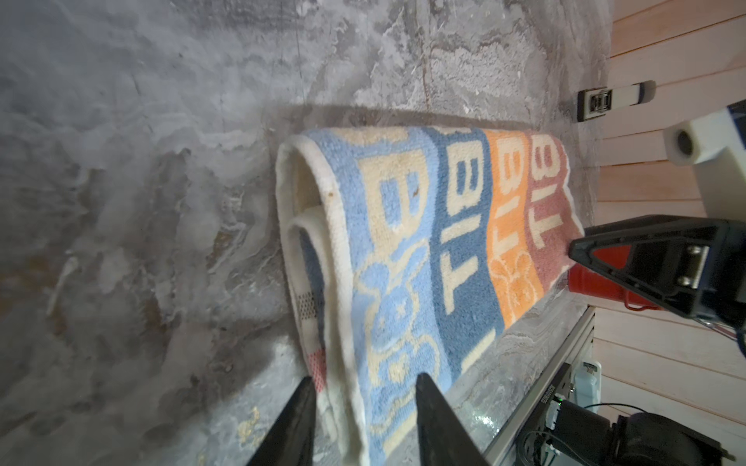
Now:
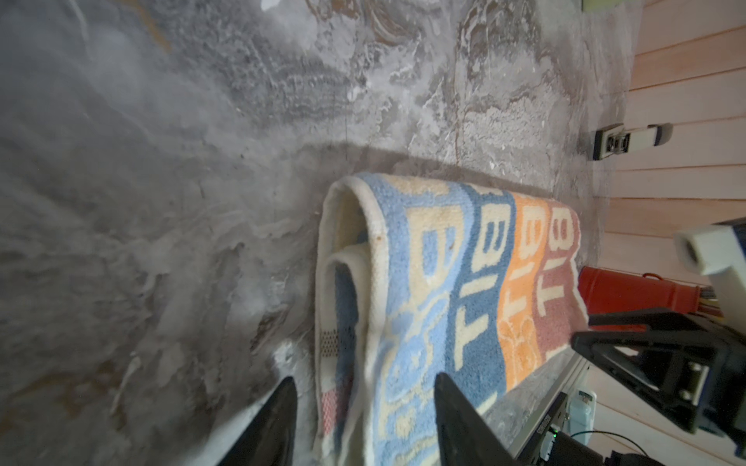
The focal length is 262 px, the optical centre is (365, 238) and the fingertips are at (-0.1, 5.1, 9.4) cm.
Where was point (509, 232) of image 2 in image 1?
[485, 169]
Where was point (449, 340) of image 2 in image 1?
[436, 286]
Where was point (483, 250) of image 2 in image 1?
[457, 191]
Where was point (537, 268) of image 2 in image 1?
[524, 201]
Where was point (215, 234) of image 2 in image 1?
[156, 135]
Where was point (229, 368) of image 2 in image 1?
[184, 284]
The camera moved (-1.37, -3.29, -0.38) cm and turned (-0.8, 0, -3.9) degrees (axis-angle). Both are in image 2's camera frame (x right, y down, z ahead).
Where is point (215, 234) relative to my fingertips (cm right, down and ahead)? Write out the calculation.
Match in image 1: (156, 135)
Lens distortion: small
With the camera's turn undone = (156, 135) rotated by (0.8, 0, 3.9) degrees = (162, 117)
Parallax in y = 117 - 234 = -117 px
Pixels from centre = 117 - 238 = -121 px
Depth = (focal length * move down - pixels from centre * move ahead) / parallax = (262 * (-3.29) - (-121) * (-0.38)) / (-117) = (-861.98 - 45.98) / (-117) = -907.96 / (-117) = 7.8 cm
Right of the camera = (x - centre x) * depth / focal length = (215 - 365) * 7.8 / 262 = -4.5 cm
Down from the camera = (y - centre y) * depth / focal length = (234 - 238) * 7.8 / 262 = -0.1 cm
Offset = (right, down, depth) - fingertips = (-4.5, -0.1, 7.8) - (-0.1, 5.1, 9.4) = (-4.4, -5.2, -1.6) cm
Would closing now pinch that exact spot? no
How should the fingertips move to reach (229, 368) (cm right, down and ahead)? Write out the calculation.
Match in image 1: (184, 284)
Lens distortion: small
With the camera's turn undone = (184, 284) rotated by (0.8, 0, 3.9) degrees = (182, 268)
Parallax in y = 268 - 368 = -100 px
Pixels from centre = 268 - 238 = 30 px
Depth = (focal length * move down - pixels from centre * move ahead) / parallax = (262 * (-3.29) - 30 * (-0.38)) / (-100) = (-861.98 - (-11.4)) / (-100) = -850.58 / (-100) = 8.5 cm
Right of the camera ~ -4.4 cm
Down from the camera ~ 3.9 cm
Offset = (right, down, depth) - fingertips = (-4.4, 3.9, 8.5) - (-0.1, 5.1, 9.4) = (-4.3, -1.2, -0.9) cm
Would closing now pinch that exact spot? maybe
